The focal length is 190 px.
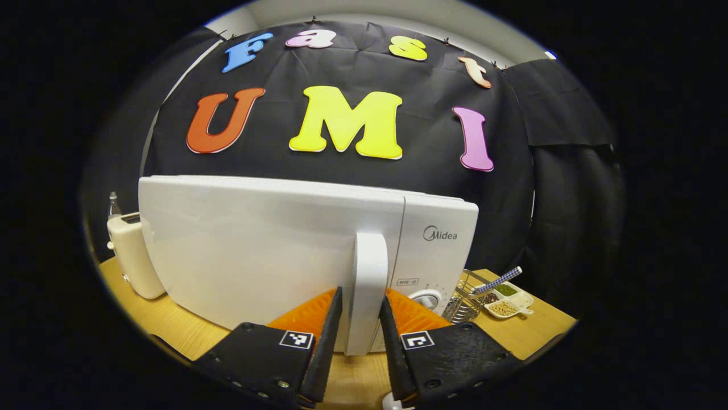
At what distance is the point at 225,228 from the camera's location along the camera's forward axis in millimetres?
119

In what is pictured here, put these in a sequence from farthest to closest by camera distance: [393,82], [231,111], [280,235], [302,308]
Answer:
[393,82] → [231,111] → [280,235] → [302,308]

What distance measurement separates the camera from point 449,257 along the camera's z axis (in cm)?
14.3

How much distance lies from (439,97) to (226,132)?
80.3 cm

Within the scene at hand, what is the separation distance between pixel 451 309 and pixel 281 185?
1.086 feet

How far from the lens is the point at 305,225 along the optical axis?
127 mm

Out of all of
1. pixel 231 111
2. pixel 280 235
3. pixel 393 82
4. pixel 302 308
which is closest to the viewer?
pixel 302 308

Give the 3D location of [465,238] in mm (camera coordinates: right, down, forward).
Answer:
(92, 31, 142)

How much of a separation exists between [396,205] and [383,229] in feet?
0.071

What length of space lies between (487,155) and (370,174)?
47.4 cm

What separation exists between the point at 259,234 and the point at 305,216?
0.042 m

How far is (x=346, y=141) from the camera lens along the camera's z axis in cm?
51.8

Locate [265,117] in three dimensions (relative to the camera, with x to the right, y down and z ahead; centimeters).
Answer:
(-31.7, -33.7, 46.8)

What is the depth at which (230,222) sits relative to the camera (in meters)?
0.119

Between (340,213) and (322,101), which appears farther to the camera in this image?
(322,101)

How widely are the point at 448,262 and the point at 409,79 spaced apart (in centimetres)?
74.5

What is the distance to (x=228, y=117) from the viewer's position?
1.423 feet

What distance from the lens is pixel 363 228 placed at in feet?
0.432

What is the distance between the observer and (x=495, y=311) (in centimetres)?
23.8

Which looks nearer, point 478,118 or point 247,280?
point 247,280

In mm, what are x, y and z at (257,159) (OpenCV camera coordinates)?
(-322, -170, 477)

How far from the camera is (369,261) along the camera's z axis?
0.362ft

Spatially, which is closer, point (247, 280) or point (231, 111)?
point (247, 280)
